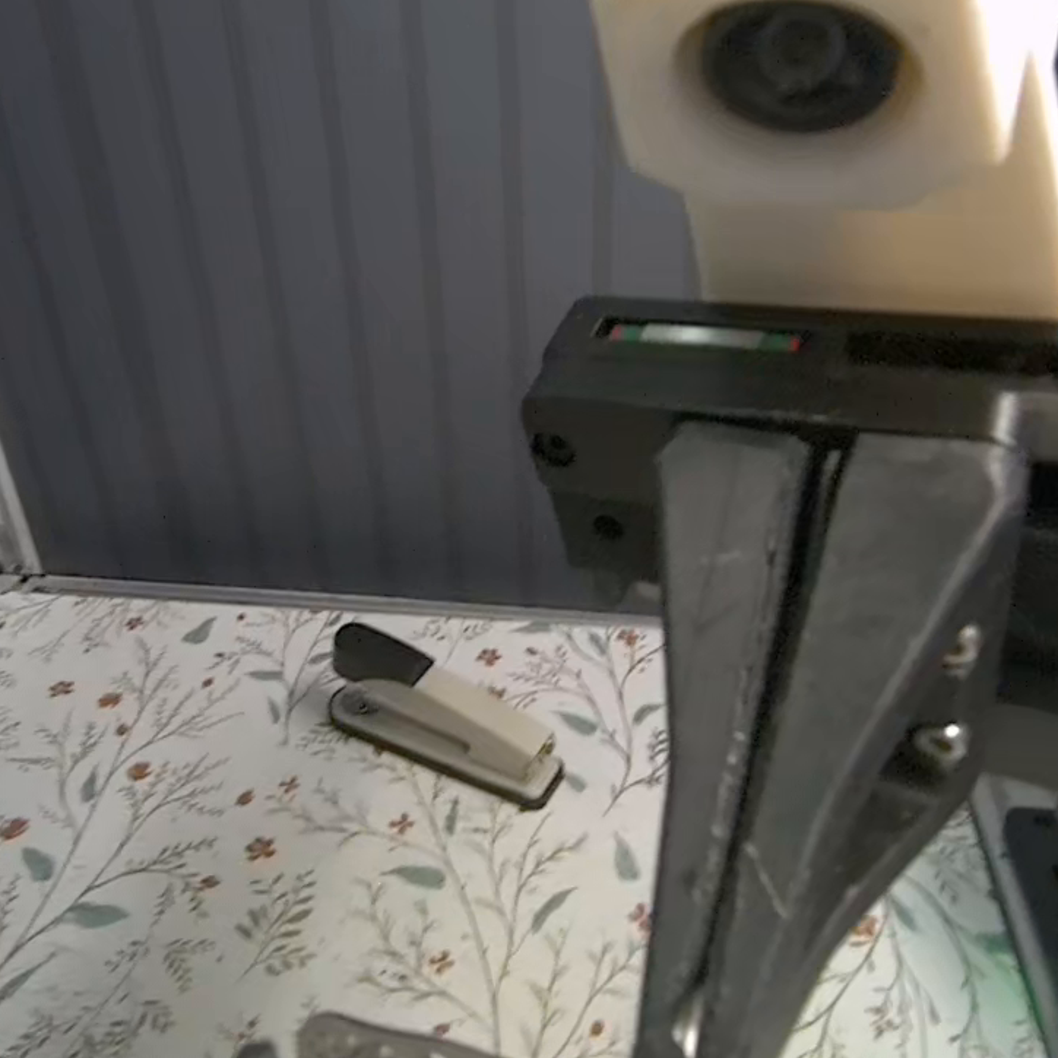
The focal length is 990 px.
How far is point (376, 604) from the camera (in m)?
0.743
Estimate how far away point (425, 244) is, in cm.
65.2
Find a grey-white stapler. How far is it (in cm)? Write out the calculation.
Pixel: (443, 724)
Edge pixels: (332, 666), (560, 780)
Span in pixels = sqrt((560 - 332)**2 + (780 - 666)**2) = 255 px
Physical span ~ 14.9 cm
Distance = focal length * physical span / span in pixels = 990 * 14.9 / 255 = 57.8 cm
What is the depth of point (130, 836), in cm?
56.0
